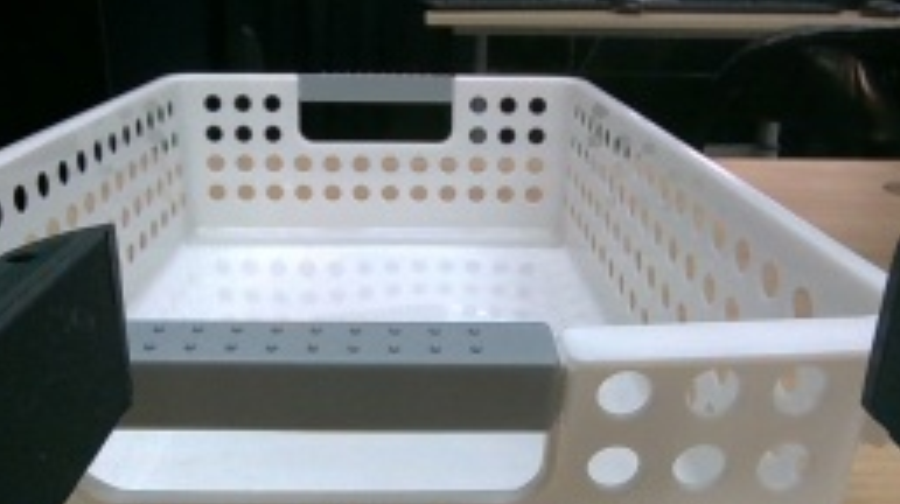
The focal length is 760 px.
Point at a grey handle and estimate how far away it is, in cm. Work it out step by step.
Pixel: (351, 372)
Edge pixels: (341, 323), (341, 428)
Size in pixels = 428 - 323 = 105 px
Actual size ≈ 1.6 cm
Depth = focal length × actual size / size in pixels = 760 × 1.6 / 105 = 11.6 cm
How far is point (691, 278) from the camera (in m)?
0.225
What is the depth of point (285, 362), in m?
0.110
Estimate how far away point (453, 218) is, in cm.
39.7
